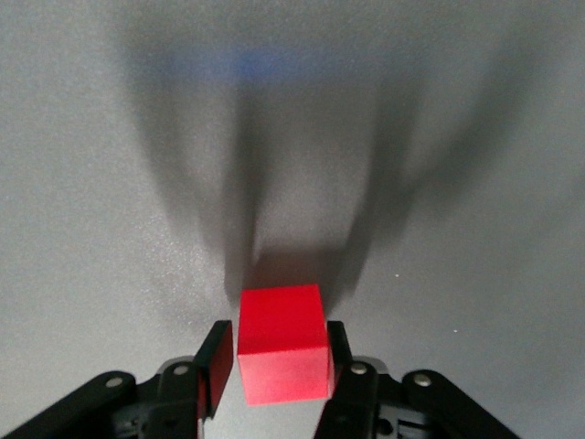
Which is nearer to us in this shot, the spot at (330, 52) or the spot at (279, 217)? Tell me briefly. The spot at (330, 52) is closest.
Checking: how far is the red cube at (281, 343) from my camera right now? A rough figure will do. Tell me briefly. Around 13 cm.
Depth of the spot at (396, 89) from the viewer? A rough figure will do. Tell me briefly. Roughly 12 cm from the viewpoint.
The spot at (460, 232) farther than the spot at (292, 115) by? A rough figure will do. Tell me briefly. The spot at (460, 232) is farther by 3 cm.
